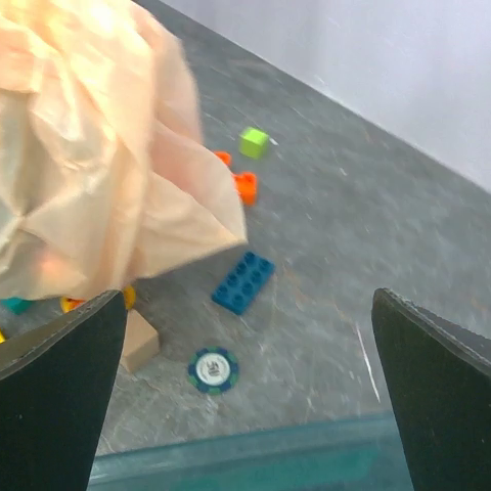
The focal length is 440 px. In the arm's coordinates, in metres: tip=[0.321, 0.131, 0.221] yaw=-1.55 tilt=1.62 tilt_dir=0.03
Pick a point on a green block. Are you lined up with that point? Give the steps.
Green block: at (253, 137)
Where the gripper would land if lowered vertically: (223, 434)
Gap right in the image ≈ 0.023 m
Gap up in the image ≈ 0.366 m
Image right, in the arm's axes = (cos(yaw), sin(yaw)) = (cos(-1.55), sin(-1.55)) = (0.021, -1.000)
Image up, in the arm's axes = (-sin(yaw), cos(yaw)) = (1.000, 0.021)
Move = gap right × image right + gap up × image up = 0.023 × (0.021, -1.000) + 0.366 × (1.000, 0.021) = (0.366, -0.015) m
Goal = tip + move = (0.321, 0.131) + (0.366, -0.015) = (0.687, 0.116) m
Length of the move = √(0.366² + (-0.015)²) = 0.366 m
Lined up (within 0.02 m)? 0.366 ≥ 0.02, so no
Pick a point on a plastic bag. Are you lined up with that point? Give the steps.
Plastic bag: at (27, 183)
Where the gripper would land if lowered vertically: (223, 434)
Gap right in the image ≈ -0.111 m
Gap up in the image ≈ 0.089 m
Image right, in the arm's axes = (cos(yaw), sin(yaw)) = (cos(-1.55), sin(-1.55)) = (0.021, -1.000)
Image up, in the arm's axes = (-sin(yaw), cos(yaw)) = (1.000, 0.021)
Move = gap right × image right + gap up × image up = -0.111 × (0.021, -1.000) + 0.089 × (1.000, 0.021) = (0.087, 0.113) m
Goal = tip + move = (0.321, 0.131) + (0.087, 0.113) = (0.408, 0.244) m
Length of the move = √(0.087² + 0.113²) = 0.143 m
Lined up (within 0.02 m)? 0.143 ≥ 0.02, so no
